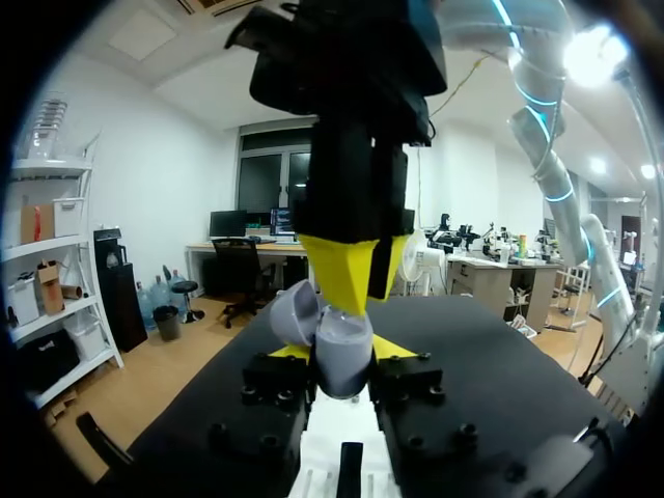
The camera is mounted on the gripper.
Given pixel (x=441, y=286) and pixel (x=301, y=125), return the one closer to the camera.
pixel (x=441, y=286)

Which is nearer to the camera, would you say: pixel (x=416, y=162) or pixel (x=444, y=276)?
pixel (x=444, y=276)

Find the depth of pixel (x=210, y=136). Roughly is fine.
about 2.4 m

